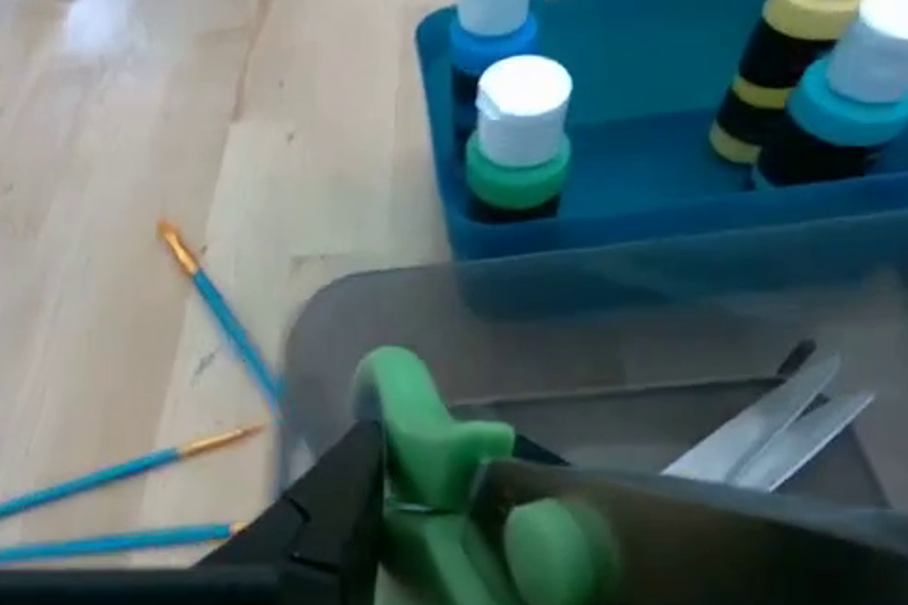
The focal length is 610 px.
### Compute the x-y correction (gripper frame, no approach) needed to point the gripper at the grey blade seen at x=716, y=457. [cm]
Right 10.7 centimeters / down 5.3 centimeters.

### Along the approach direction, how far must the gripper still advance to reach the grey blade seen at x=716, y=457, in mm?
About 82 millimeters.

